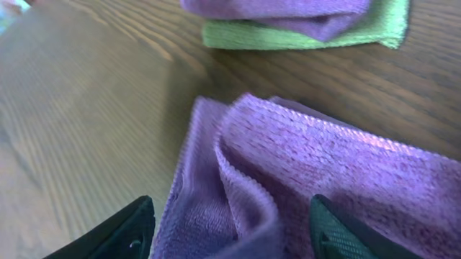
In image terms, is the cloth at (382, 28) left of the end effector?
no
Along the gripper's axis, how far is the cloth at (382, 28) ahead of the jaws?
Around 10.4cm forward.
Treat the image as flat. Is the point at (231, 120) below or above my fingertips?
The point at (231, 120) appears above the fingertips in the image.
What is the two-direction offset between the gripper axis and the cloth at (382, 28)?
The gripper should go 10.6cm right and 6.8cm up.
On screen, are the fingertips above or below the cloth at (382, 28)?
In the frame, the fingertips are below the cloth at (382, 28).
